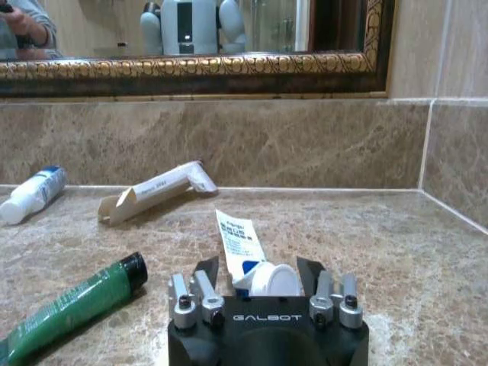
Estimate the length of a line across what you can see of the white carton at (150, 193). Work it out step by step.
Actual size ≈ 17.6 cm
Opposite edges: (99, 210), (208, 175)
Size in pixels = √((208 − 99)² + (210 − 175)²) = 114 px
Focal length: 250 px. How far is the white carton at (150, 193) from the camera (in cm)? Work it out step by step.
Distance = focal length × actual size / size in pixels = 250 × 17.6 / 114 = 38.6 cm
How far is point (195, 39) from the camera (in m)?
1.117
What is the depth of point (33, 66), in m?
0.442
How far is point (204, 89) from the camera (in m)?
0.438
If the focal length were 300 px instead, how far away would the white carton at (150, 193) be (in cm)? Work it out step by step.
Distance = focal length × actual size / size in pixels = 300 × 17.6 / 114 = 46.3 cm
